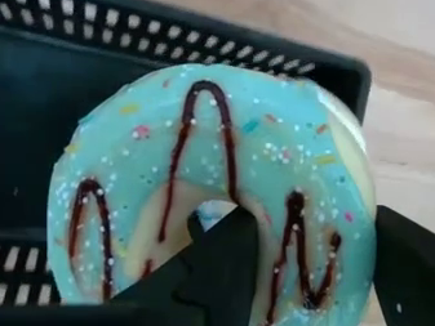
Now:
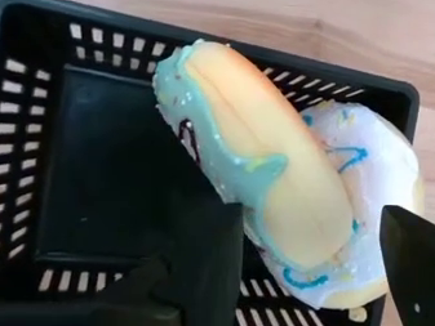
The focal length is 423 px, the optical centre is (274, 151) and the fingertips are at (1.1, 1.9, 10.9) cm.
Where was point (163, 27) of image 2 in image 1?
out of view
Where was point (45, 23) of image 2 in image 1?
out of view
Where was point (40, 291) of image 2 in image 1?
out of view
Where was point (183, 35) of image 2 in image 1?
out of view
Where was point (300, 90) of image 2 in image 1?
[250, 63]
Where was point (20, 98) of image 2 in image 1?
out of view
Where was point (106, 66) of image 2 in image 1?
[38, 28]
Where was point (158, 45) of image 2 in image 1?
[89, 7]
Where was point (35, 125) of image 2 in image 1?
out of view
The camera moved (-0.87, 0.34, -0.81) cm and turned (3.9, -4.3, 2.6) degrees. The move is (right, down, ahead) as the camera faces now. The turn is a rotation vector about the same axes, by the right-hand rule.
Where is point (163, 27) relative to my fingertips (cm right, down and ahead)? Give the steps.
Match in image 1: out of view, so can't triangulate
Depth by eye ≈ 14.4 cm
Right of the camera = (x - centre x) × depth / focal length = (163 - 274) × 14.4 / 423 = -3.8 cm
Down from the camera = (y - centre y) × depth / focal length = (27 - 151) × 14.4 / 423 = -4.2 cm
Offset = (right, down, depth) - fingertips = (-3.8, -4.2, 14.4) - (1.1, 1.9, 10.9) = (-4.9, -6.1, 3.5) cm
Between the fingers? no
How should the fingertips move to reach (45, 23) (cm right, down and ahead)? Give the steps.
Match in image 1: out of view, so can't triangulate
Depth by eye ≈ 13.8 cm
Right of the camera = (x - centre x) × depth / focal length = (45 - 274) × 13.8 / 423 = -7.5 cm
Down from the camera = (y - centre y) × depth / focal length = (23 - 151) × 13.8 / 423 = -4.2 cm
Offset = (right, down, depth) - fingertips = (-7.5, -4.2, 13.8) - (1.1, 1.9, 10.9) = (-8.6, -6.1, 2.9) cm
Between the fingers? no
